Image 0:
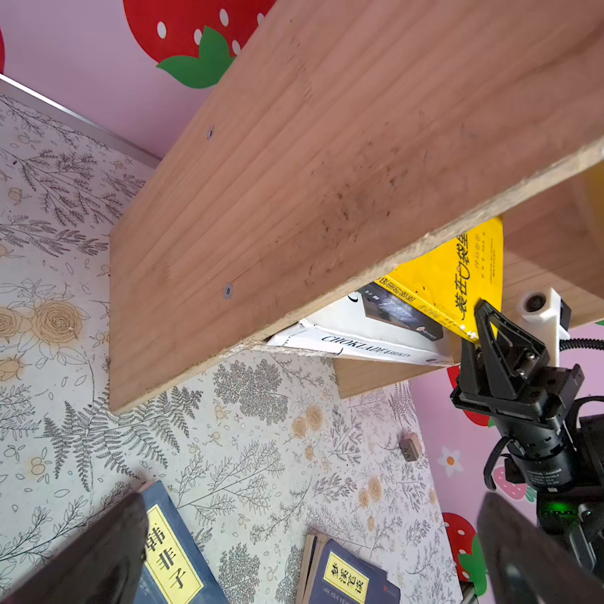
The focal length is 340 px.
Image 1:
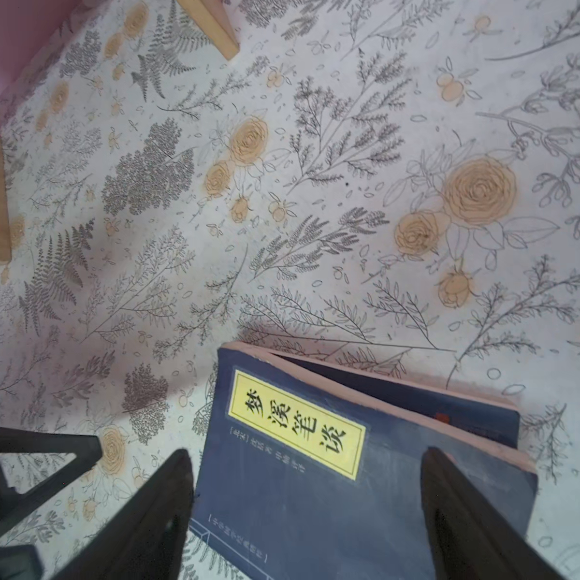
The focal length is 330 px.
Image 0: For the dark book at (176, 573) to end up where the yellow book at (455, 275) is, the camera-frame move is 26cm to the right, 26cm up and 1cm back.
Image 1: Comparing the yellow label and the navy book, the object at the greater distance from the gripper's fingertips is the navy book.
